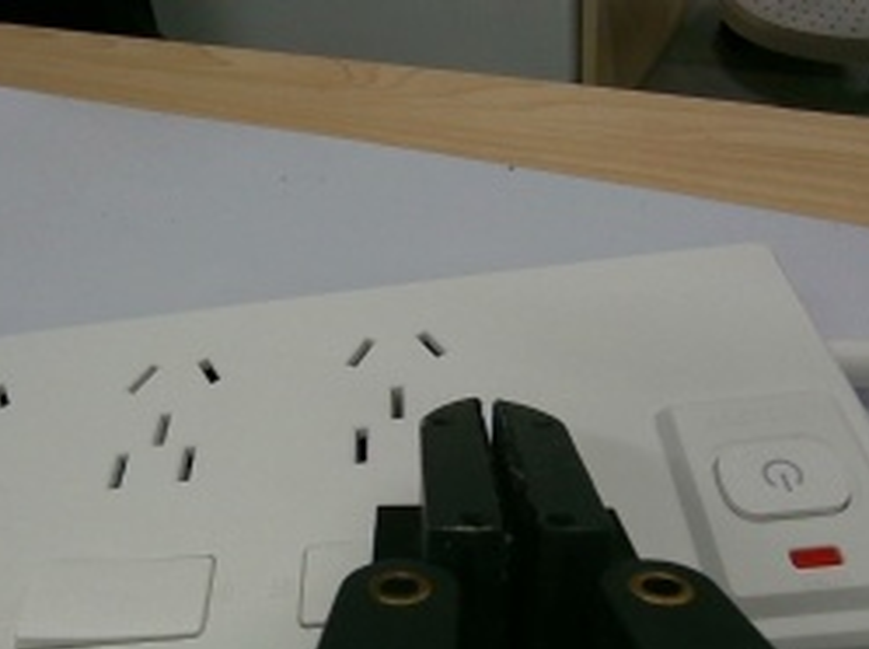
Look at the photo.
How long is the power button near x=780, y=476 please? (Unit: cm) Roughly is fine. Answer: 2cm
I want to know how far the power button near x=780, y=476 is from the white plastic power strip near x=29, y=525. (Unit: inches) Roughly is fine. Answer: 5in
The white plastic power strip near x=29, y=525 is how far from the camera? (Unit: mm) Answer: 129mm
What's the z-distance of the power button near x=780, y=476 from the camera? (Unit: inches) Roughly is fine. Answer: 4in
